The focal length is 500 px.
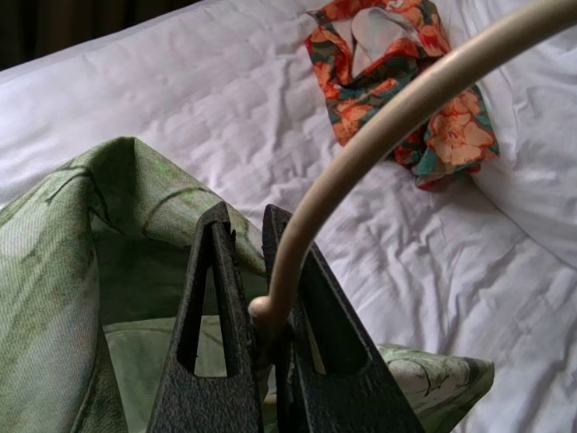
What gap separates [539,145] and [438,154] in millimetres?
145

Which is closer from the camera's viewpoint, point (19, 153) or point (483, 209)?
point (19, 153)

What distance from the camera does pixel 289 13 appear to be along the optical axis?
1.004 m

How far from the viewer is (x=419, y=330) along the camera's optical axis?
665 mm

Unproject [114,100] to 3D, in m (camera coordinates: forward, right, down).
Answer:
(0.723, -0.260, -0.173)

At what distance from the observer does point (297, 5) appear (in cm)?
103.2

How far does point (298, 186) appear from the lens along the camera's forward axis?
2.483 feet

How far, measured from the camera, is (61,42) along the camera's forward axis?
1.426 metres

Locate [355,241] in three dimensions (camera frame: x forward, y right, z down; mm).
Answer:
(726, 90, 37)

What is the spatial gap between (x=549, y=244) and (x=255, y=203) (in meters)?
0.468

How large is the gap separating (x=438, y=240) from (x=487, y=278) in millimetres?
86

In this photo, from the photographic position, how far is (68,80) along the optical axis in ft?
2.348

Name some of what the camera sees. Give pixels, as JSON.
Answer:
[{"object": "cream hanger", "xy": [412, 89]}]

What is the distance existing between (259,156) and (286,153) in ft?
0.158

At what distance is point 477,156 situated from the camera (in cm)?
78.7

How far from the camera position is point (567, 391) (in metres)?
0.687

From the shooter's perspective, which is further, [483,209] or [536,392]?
[483,209]

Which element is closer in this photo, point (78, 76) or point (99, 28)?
point (78, 76)
